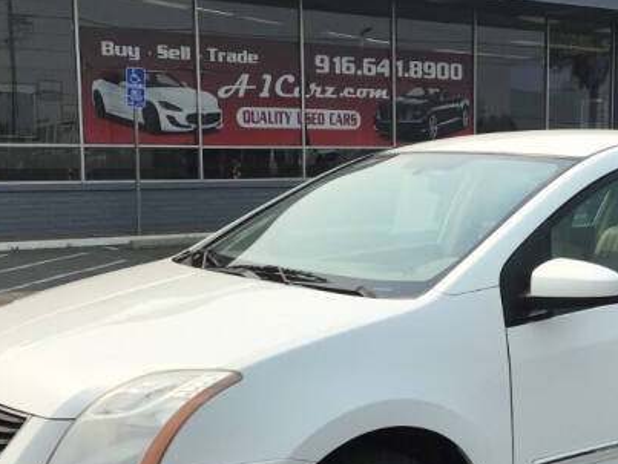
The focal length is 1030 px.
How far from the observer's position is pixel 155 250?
15543mm

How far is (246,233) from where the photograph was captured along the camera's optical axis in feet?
14.1

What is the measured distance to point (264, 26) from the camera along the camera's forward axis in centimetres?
1770

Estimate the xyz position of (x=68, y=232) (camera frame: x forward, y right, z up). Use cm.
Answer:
(1607, -361, -1)

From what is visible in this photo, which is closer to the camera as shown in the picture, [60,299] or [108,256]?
[60,299]

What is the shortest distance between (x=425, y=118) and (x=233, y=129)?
12.8 feet

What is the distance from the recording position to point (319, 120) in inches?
724

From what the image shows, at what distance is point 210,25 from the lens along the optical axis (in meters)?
17.2

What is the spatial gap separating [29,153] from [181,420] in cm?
1394

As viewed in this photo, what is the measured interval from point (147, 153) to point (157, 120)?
0.57 metres

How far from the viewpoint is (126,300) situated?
139 inches

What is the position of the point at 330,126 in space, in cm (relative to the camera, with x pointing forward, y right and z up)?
(1850, 40, 188)

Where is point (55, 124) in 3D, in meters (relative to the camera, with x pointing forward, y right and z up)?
(16.14, -3.78, 1.60)

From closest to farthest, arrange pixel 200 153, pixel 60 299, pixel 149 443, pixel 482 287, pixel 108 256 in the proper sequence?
pixel 149 443
pixel 482 287
pixel 60 299
pixel 108 256
pixel 200 153

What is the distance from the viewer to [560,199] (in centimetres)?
339

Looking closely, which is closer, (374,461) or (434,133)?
(374,461)

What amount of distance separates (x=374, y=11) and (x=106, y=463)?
16.7m

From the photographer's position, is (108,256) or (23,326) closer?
(23,326)

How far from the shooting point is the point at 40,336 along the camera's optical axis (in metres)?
3.22

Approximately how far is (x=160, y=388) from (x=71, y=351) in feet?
1.31

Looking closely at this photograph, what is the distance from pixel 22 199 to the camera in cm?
1577

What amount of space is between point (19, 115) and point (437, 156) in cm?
1281

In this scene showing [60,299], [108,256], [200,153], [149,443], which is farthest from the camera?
[200,153]
